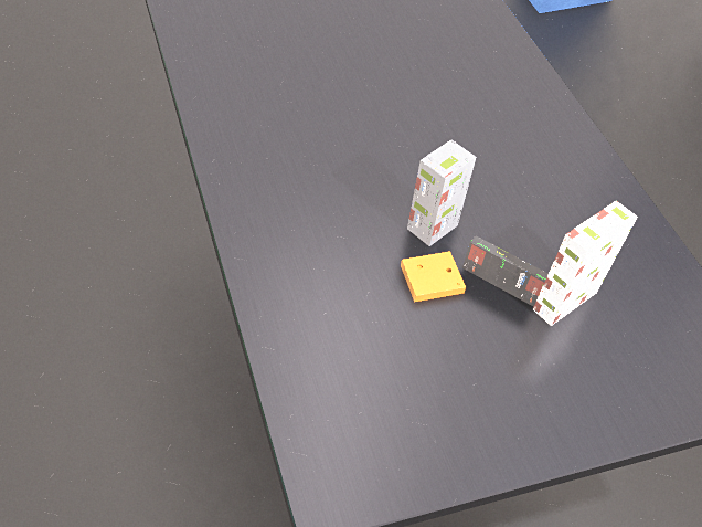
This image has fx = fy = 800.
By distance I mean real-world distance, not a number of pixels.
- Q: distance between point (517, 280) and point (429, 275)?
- roughly 12.2 cm
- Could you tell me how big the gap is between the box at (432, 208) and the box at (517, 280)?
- roughly 5.6 cm
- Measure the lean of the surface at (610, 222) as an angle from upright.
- roughly 90 deg
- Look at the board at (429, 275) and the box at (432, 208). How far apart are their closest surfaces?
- roughly 2.5 cm
